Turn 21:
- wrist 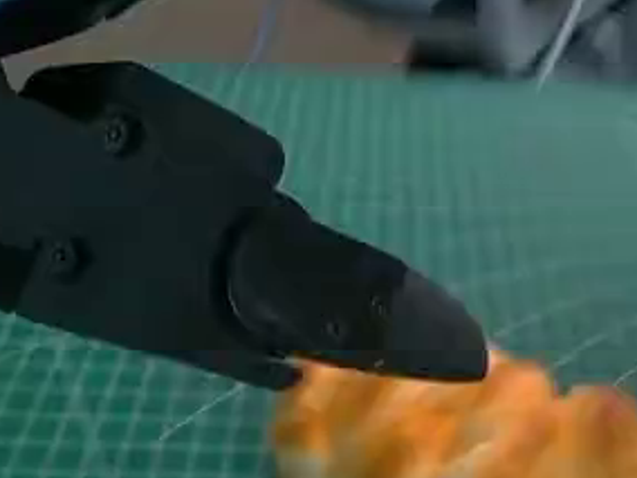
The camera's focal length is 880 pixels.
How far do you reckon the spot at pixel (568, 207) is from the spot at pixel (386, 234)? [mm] 80 mm
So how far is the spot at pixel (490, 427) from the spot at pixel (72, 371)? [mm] 137 mm
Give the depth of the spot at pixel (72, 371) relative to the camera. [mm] 288 mm
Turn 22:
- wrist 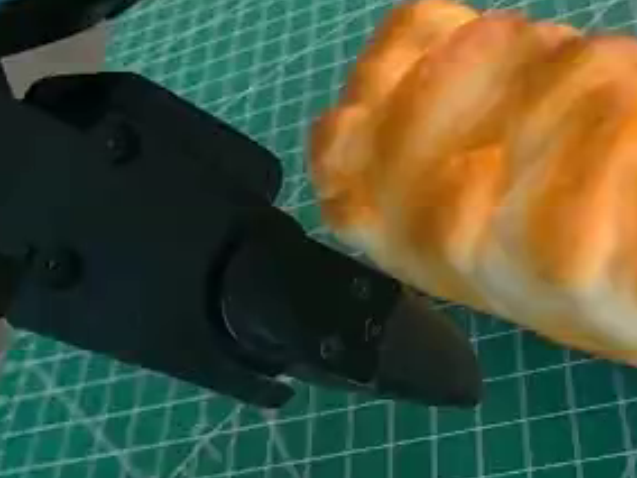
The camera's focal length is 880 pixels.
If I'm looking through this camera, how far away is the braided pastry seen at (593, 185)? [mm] 140 mm
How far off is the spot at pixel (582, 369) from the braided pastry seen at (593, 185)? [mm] 46 mm
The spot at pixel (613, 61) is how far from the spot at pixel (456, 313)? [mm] 66 mm
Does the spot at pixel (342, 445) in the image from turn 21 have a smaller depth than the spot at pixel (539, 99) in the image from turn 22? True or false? false
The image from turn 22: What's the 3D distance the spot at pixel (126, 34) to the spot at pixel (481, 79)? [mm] 203 mm
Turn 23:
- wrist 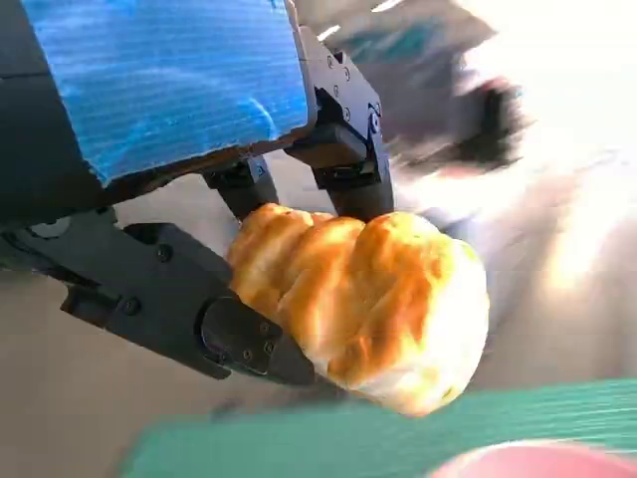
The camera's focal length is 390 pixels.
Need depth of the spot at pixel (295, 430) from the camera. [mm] 413 mm
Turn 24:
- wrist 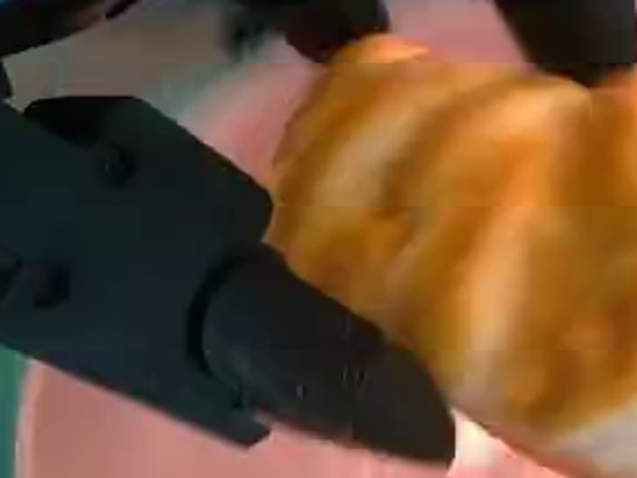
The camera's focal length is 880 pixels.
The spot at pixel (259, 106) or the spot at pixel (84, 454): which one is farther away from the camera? the spot at pixel (259, 106)
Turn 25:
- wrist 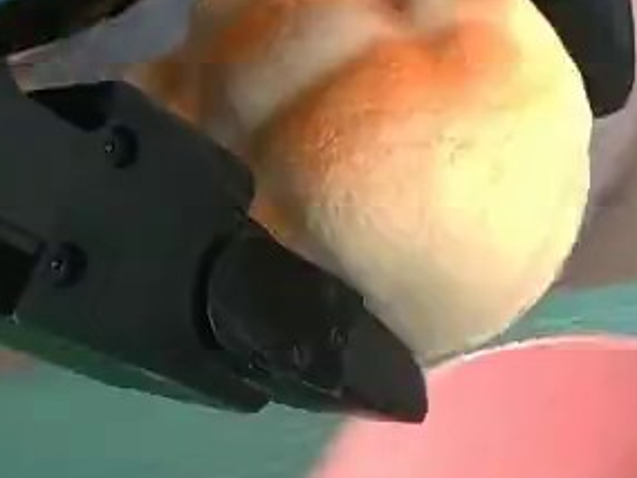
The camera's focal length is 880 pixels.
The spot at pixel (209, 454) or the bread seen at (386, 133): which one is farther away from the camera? the spot at pixel (209, 454)
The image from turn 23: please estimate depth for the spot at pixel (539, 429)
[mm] 399 mm
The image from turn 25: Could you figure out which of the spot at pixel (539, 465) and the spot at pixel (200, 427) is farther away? the spot at pixel (200, 427)
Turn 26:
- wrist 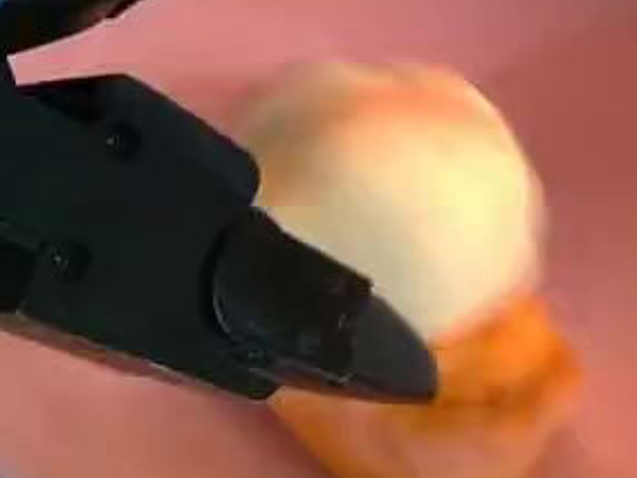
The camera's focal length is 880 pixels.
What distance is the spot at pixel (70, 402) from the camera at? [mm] 199 mm
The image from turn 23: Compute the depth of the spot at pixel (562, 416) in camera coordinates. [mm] 416 mm
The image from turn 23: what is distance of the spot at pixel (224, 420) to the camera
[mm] 433 mm
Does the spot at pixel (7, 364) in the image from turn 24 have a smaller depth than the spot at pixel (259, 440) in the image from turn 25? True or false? true
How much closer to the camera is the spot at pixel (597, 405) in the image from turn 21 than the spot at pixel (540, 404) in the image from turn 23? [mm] 217 mm
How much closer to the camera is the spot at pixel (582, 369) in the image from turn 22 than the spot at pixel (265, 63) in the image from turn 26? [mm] 98 mm
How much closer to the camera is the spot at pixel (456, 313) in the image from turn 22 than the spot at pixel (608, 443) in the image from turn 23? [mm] 190 mm
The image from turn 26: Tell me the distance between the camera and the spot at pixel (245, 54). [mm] 264 mm
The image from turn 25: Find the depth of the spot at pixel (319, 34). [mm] 120 mm
